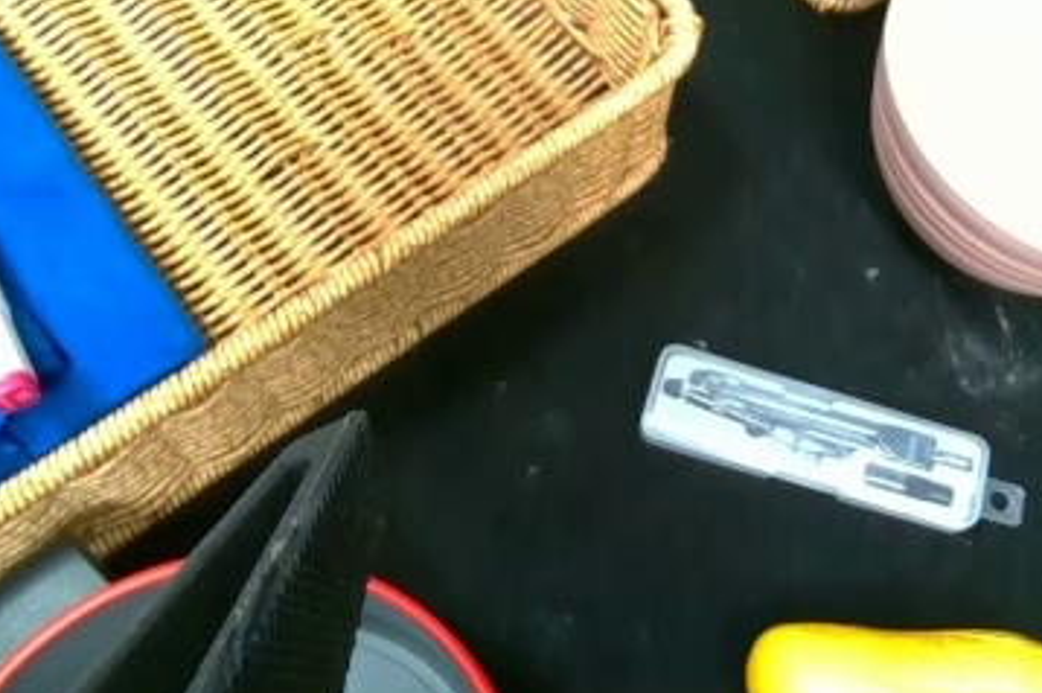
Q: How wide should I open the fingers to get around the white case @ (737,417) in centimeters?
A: 3.5
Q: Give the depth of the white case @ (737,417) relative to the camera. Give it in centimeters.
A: 33.6
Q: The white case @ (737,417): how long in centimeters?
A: 14.6
